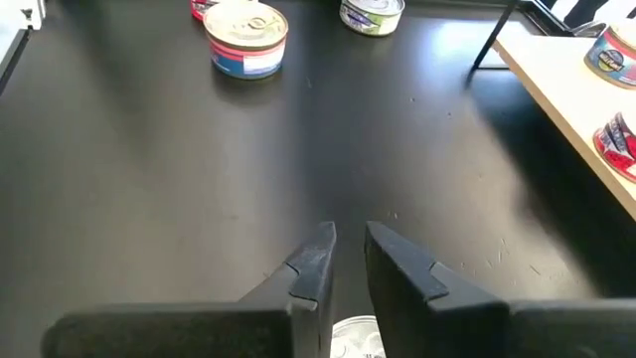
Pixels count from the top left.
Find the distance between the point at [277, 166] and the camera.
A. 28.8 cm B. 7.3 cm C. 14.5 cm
A
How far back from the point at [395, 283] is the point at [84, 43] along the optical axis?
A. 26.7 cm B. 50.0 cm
A
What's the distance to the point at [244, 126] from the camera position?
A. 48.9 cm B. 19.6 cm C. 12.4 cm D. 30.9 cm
D
